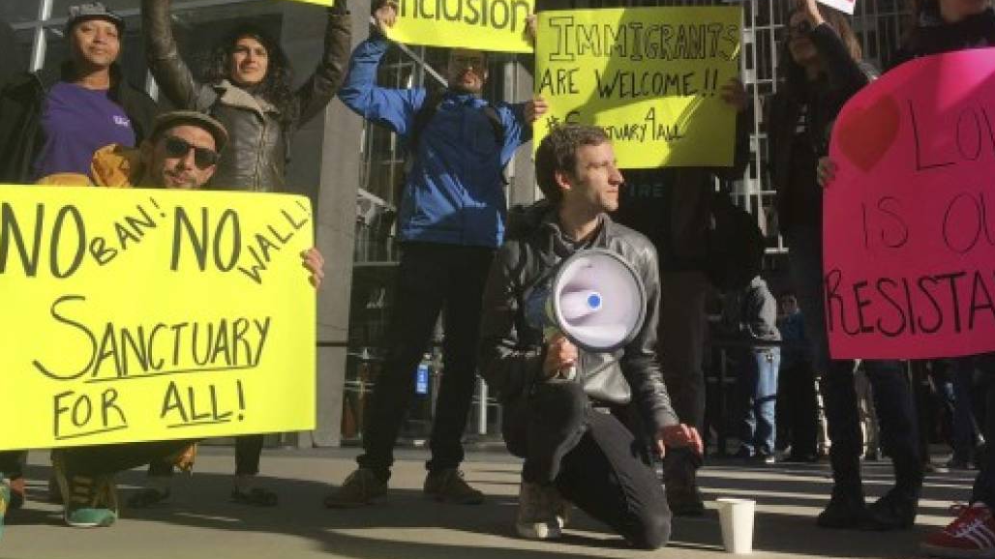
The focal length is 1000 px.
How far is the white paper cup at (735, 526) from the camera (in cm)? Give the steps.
Endpoints: (736, 498), (736, 554)
Physical span ≈ 15.1 cm
Span in pixels = 554 - 498 = 56 px
Depth = focal length * physical span / span in pixels = 1000 * 15.1 / 56 = 269.6 cm
